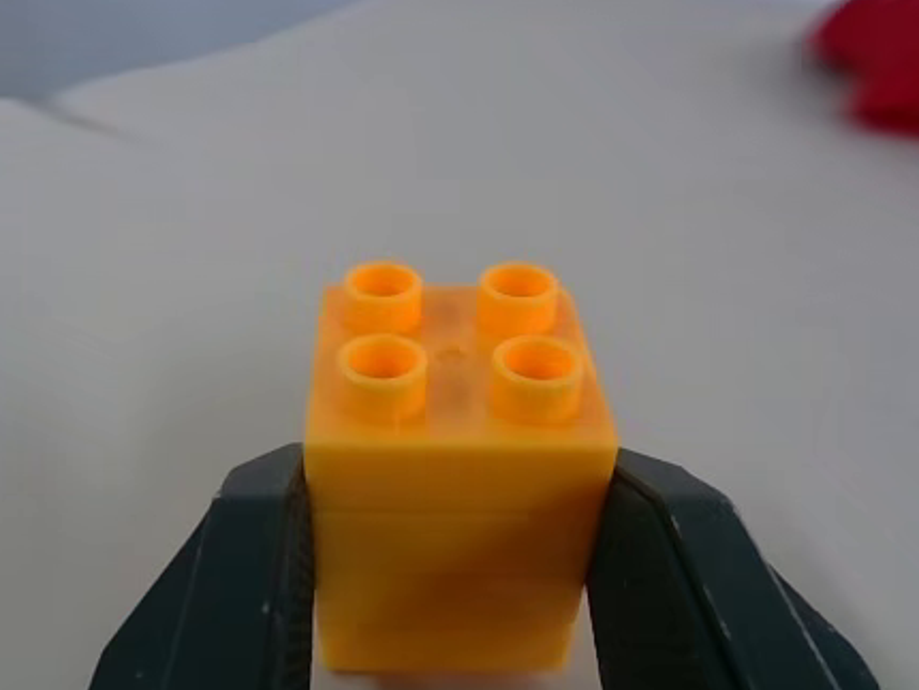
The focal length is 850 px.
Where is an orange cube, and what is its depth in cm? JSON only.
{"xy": [460, 428], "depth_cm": 8.5}
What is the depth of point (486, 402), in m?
0.09
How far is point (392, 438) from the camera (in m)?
0.08
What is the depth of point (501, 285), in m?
0.10
